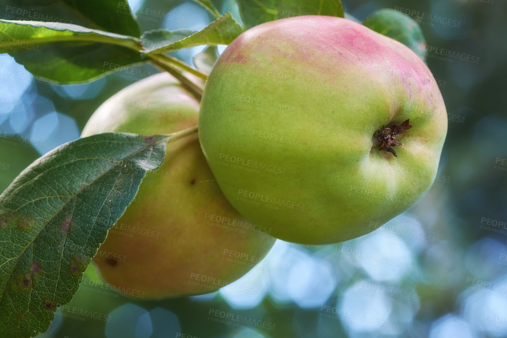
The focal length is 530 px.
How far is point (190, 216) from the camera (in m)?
0.163
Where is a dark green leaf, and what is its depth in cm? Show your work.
Pixel: (76, 61)
Endpoints: (18, 62), (141, 59)
Size in pixels = √((141 - 18)² + (62 - 59)²) = 123 px
Physical size ≈ 4.0 cm
Distance from the camera = focal length × physical size / size in pixels = 530 × 4.0 / 123 = 17.2 cm
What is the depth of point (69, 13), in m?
0.177
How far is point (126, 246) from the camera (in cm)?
16.7
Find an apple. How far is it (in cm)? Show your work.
Pixel: (320, 127)
Endpoints: (200, 107), (440, 148)
Size in pixels = √((440 - 200)² + (148 - 107)²) = 243 px
Physical size ≈ 6.3 cm
Distance from the camera = focal length × physical size / size in pixels = 530 × 6.3 / 243 = 13.7 cm
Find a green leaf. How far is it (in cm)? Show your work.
Pixel: (191, 38)
Endpoints: (143, 44), (241, 28)
Size in pixels = √((241 - 143)² + (44 - 28)²) = 99 px
Physical size ≈ 3.0 cm
Distance from the camera = focal length × physical size / size in pixels = 530 × 3.0 / 99 = 16.1 cm
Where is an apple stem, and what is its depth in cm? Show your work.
Pixel: (179, 77)
Endpoints: (148, 54), (202, 95)
Size in pixels = √((202 - 148)² + (95 - 54)²) = 68 px
Physical size ≈ 2.2 cm
Distance from the camera = focal length × physical size / size in pixels = 530 × 2.2 / 68 = 17.1 cm
